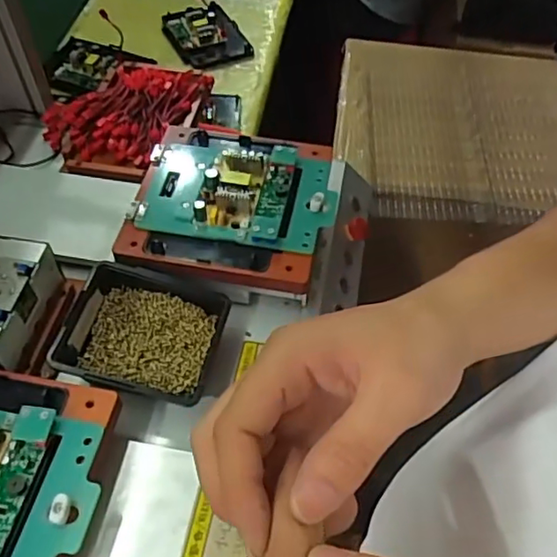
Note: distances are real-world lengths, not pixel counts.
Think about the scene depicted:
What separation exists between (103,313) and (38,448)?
152 mm

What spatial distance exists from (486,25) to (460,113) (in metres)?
0.653

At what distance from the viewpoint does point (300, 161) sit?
63.9cm

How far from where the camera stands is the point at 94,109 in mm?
733

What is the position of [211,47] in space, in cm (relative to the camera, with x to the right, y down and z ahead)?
(-12.8, -44.5, 110.6)

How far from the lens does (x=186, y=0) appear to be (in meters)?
1.291

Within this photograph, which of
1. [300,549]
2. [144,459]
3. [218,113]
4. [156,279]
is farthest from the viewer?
[218,113]

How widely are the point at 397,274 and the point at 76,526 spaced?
55.2 centimetres

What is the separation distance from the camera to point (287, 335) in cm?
24.4

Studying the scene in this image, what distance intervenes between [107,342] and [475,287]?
376mm

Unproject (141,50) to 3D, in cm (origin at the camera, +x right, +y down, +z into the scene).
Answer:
(-31.0, -51.6, 130.2)

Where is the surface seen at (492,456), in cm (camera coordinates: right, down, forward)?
(11.5, 9.5, 30.9)

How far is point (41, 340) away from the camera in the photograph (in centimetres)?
56.0

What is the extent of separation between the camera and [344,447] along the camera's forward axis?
221 millimetres

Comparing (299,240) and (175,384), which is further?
(299,240)

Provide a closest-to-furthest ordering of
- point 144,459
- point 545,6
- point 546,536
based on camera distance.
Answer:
point 546,536
point 144,459
point 545,6

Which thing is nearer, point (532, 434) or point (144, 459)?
point (532, 434)

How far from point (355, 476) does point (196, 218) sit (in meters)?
0.410

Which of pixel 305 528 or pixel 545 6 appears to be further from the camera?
pixel 545 6

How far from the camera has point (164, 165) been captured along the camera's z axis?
25.29 inches

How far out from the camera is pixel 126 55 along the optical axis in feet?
3.453

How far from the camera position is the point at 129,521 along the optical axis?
1.516 feet

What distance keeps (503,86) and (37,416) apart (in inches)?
36.04
